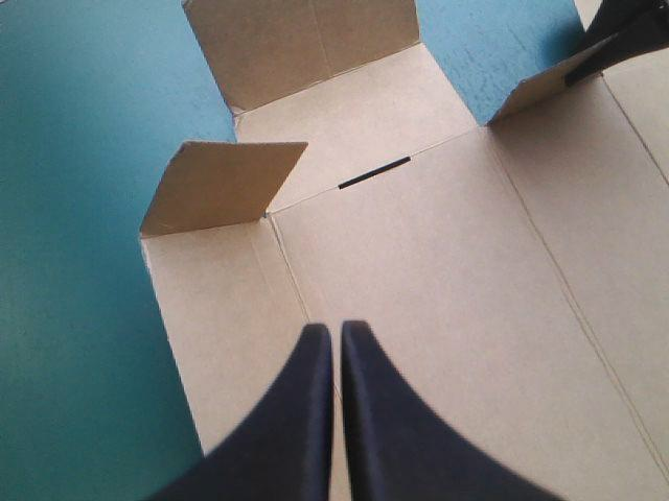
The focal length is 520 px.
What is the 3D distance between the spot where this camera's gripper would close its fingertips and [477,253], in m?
0.247

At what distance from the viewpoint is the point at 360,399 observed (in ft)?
0.276

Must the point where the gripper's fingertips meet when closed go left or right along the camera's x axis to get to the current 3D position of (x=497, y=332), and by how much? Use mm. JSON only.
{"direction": "right", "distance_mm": 104}

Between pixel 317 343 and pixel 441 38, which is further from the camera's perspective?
pixel 441 38

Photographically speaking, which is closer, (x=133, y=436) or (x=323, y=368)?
(x=323, y=368)

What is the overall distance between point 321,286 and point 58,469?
21.0 cm

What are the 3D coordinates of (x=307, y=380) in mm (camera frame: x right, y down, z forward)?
(-4, 27, 90)

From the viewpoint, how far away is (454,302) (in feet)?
1.101

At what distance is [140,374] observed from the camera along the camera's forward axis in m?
0.363

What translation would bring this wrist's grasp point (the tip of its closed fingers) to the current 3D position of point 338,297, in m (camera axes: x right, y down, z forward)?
(0.004, 0.017, 0.218)

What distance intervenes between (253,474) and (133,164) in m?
0.393

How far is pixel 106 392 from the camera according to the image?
1.176 ft

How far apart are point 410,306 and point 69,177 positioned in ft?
0.939

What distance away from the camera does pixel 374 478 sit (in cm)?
6.2

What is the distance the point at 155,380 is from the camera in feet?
1.185

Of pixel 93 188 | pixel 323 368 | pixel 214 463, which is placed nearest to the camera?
pixel 214 463

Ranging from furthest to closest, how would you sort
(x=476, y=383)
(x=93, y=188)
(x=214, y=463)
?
1. (x=93, y=188)
2. (x=476, y=383)
3. (x=214, y=463)

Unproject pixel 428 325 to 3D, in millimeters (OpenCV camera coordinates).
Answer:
(62, 64, 331)

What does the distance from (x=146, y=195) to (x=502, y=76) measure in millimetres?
310

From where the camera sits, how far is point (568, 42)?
1.484 feet

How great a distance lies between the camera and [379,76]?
0.411 metres

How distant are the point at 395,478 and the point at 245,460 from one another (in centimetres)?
2.0

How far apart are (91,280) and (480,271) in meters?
0.279

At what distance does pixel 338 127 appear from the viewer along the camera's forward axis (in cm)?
39.4

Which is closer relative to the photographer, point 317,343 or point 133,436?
point 317,343

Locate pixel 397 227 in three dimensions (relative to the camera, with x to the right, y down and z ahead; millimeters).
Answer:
(47, 2, 356)

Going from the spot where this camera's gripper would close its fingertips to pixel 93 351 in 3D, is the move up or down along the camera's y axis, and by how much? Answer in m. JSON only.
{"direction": "down", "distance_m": 0.058}
